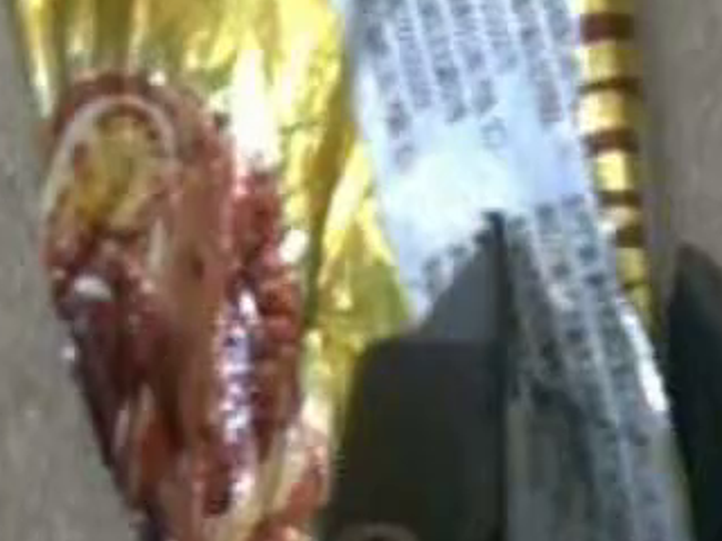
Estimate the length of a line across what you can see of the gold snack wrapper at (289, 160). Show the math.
Physical size: about 6.9 cm
Edge pixels: (43, 199), (639, 107)
Apparent size = sqrt((639 - 43)^2 + (199 - 107)^2) = 603 px
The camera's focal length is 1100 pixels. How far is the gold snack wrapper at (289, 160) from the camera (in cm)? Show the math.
Distance = focal length * physical size / apparent size = 1100 * 6.9 / 603 = 12.6 cm
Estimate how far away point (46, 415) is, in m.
0.139
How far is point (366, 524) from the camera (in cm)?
8.9
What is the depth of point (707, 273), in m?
0.119
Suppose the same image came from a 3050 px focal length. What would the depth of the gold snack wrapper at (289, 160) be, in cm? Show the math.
Distance = focal length * physical size / apparent size = 3050 * 6.9 / 603 = 34.9 cm
